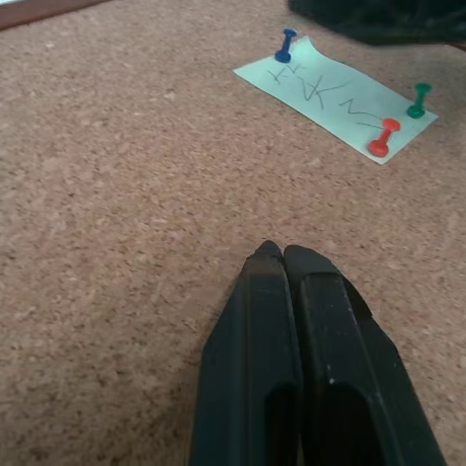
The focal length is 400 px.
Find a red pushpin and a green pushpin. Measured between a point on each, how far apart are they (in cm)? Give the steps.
Red pushpin: pixel (382, 138), depth: about 14.6 cm
Green pushpin: pixel (419, 101), depth: about 16.5 cm
Difference across the image: about 3.0 cm
Depth difference = 16.5 - 14.6 = 1.9 cm
Straight-line distance = sqrt(difference across the image^2 + depth difference^2) = sqrt(3.0^2 + 1.9^2) = 3.6 cm
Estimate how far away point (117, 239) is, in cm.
10.6
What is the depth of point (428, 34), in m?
0.135
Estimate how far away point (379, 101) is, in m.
0.173
